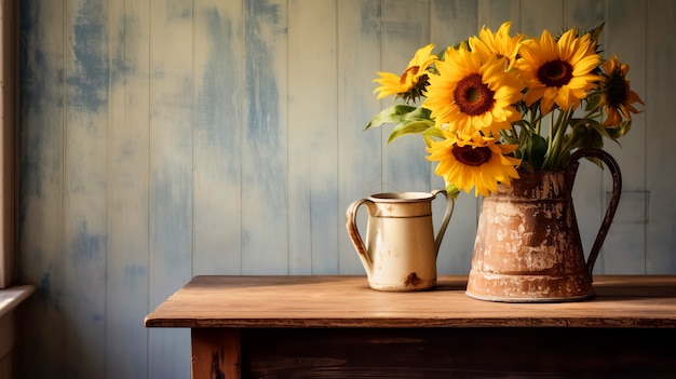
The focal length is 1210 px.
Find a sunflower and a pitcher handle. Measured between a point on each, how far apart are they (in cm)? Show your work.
Sunflower: at (473, 93), depth ≈ 177.9 cm
Pitcher handle: at (612, 200), depth ≈ 186.8 cm
Gap across the image ≈ 27.5 cm
Depth gap = 186.8 − 177.9 = 8.9 cm
Distance = √(gap across the image² + depth gap²) = √(27.5² + 8.9²) = 28.9 cm
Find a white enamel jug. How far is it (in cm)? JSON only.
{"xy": [399, 239], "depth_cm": 196.0}
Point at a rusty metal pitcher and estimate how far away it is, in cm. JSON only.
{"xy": [537, 239], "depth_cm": 184.2}
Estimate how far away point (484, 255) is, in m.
1.88
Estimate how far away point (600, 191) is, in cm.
226.3
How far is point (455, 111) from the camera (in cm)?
178.1
